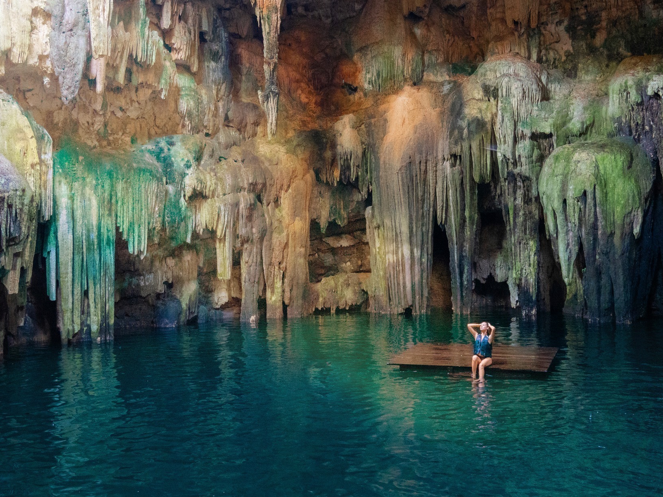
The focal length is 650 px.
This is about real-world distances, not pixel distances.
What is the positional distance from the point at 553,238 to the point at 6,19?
13940mm

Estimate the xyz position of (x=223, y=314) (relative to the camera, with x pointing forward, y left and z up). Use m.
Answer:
(21.50, 3.57, -2.17)

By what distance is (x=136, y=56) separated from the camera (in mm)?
16531

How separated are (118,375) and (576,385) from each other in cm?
735

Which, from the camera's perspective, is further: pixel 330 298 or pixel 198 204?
pixel 330 298

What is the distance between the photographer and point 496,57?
19656 millimetres

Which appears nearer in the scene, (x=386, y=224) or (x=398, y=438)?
(x=398, y=438)

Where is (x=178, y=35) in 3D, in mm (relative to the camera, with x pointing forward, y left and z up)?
(18672, 4388, 6089)

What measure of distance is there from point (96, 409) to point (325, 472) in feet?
13.2

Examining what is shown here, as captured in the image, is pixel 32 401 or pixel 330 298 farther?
pixel 330 298

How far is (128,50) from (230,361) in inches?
339

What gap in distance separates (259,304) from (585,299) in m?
10.3

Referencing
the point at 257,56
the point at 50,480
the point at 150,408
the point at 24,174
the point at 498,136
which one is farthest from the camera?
the point at 257,56

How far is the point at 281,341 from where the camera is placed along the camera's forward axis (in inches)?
597

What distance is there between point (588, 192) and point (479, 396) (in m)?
8.92

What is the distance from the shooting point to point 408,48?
22672 millimetres

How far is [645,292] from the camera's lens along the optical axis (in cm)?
1686

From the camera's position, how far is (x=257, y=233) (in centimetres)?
2025

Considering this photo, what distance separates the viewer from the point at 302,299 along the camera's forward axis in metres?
22.0

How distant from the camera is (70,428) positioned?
7.74 metres

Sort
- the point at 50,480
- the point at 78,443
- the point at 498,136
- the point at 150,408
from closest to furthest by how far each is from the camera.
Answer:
the point at 50,480 → the point at 78,443 → the point at 150,408 → the point at 498,136

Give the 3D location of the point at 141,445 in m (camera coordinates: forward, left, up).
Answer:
(7.01, 2.04, -2.12)

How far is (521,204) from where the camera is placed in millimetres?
19281
